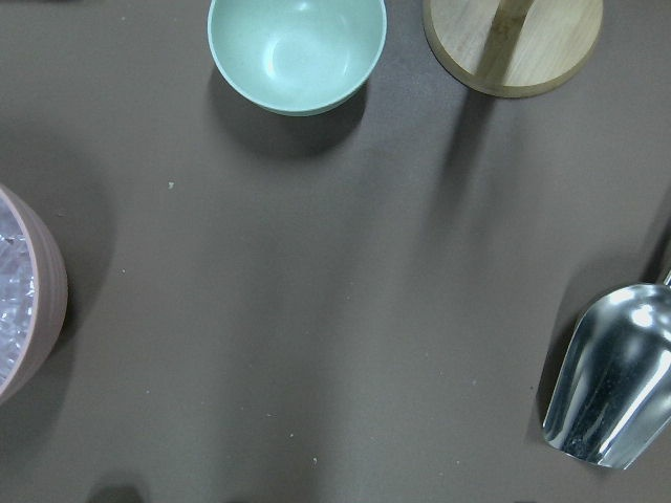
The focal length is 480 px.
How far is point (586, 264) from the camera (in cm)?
39.4
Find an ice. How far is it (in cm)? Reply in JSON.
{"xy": [17, 285], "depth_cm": 33.9}
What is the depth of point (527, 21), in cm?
40.2
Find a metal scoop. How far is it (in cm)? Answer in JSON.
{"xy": [609, 409], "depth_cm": 36.5}
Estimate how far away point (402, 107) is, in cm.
41.1
